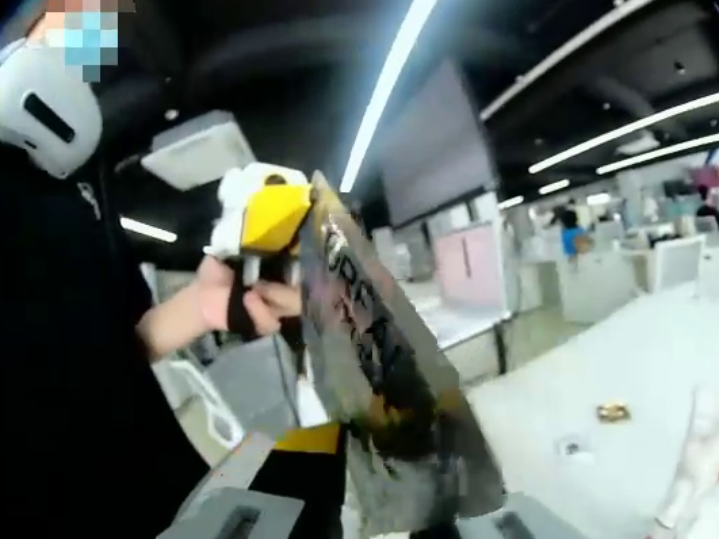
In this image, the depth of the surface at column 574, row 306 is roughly 92.5 in.
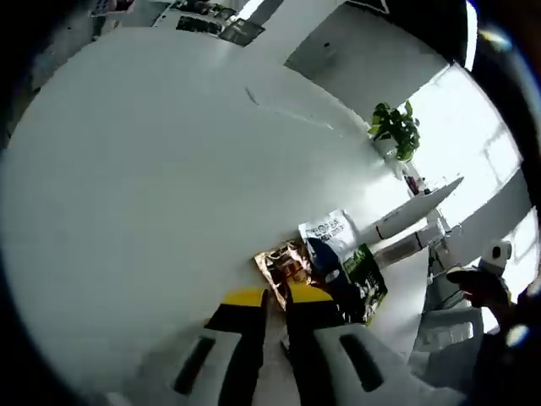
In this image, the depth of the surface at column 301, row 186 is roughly 9.0 in.
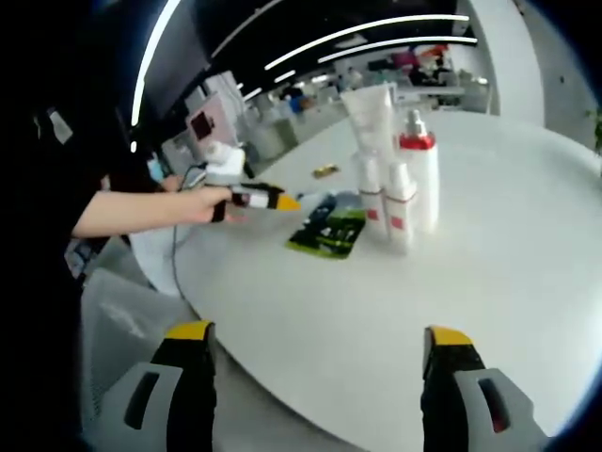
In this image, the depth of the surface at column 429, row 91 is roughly 61.2 in.
